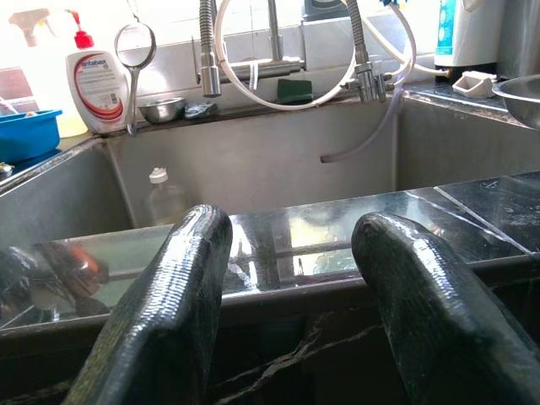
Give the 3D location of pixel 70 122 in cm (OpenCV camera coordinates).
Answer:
(-35.0, -13.5, 58.9)

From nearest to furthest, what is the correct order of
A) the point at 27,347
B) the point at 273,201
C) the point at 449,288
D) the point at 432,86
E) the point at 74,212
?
the point at 449,288 → the point at 27,347 → the point at 74,212 → the point at 432,86 → the point at 273,201

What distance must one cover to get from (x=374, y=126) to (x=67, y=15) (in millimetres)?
530

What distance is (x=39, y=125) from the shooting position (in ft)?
1.507

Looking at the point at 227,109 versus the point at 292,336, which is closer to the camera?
the point at 292,336

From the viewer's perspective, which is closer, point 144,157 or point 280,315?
point 280,315

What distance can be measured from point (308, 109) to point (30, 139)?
1.337 feet

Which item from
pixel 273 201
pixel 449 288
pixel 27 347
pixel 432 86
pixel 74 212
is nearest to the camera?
pixel 449 288

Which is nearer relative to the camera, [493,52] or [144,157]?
[493,52]

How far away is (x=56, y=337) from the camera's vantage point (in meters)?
0.144

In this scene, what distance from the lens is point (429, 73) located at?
55.2 cm

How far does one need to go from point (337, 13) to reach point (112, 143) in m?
0.450

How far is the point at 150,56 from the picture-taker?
0.567m

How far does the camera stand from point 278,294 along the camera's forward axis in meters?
0.143

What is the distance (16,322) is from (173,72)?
53.6cm

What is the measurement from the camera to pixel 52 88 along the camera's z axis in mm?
572

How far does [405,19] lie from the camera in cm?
47.3

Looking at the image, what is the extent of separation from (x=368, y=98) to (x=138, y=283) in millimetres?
458

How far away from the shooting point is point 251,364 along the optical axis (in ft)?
0.511

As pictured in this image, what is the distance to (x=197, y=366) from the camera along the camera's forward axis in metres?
0.063

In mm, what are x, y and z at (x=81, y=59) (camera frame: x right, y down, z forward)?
(-303, -224, 540)

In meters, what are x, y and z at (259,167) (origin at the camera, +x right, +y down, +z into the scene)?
(-0.023, -0.060, 0.612)

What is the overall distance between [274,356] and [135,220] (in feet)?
1.767
